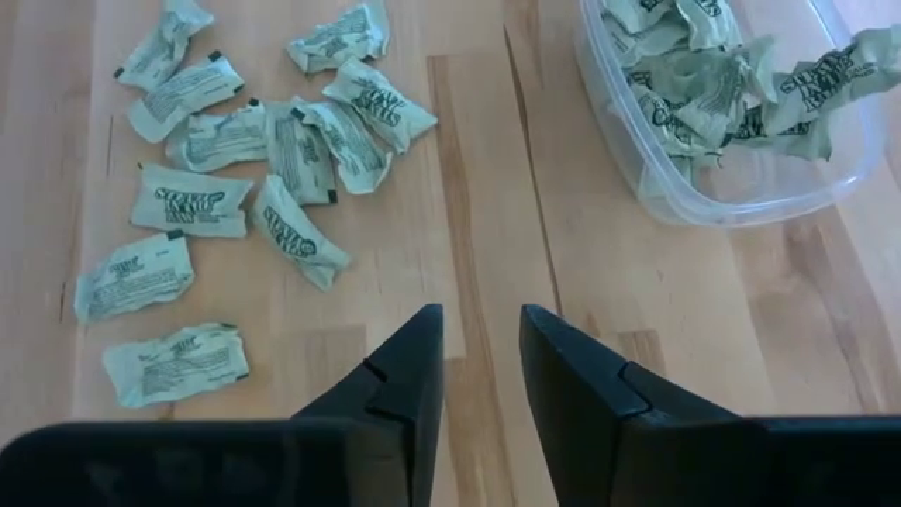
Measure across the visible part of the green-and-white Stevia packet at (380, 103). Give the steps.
Actual size ≈ 2.2 cm
Edges: (366, 122), (393, 88)
Apparent size = √((393 − 366)² + (122 − 88)²) = 43 px
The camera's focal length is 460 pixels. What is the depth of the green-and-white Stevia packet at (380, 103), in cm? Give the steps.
Distance from the camera = focal length × actual size / apparent size = 460 × 2.2 / 43 = 23.5 cm
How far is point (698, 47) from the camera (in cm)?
18.2
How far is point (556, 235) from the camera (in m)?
0.21
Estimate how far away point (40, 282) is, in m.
0.21
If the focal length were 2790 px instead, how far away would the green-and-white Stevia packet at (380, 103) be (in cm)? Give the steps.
Distance from the camera = focal length × actual size / apparent size = 2790 × 2.2 / 43 = 142.7 cm
